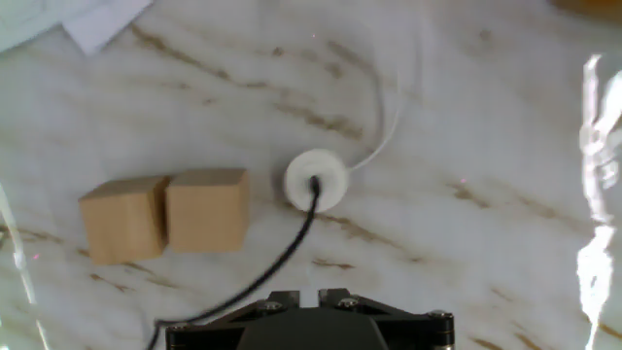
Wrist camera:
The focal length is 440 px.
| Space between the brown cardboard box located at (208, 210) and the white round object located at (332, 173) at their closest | 3.4 cm |
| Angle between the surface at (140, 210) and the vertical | 87° |
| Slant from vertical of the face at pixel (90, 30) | 85° |
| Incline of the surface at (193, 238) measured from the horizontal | 1° |
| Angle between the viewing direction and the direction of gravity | 16° |
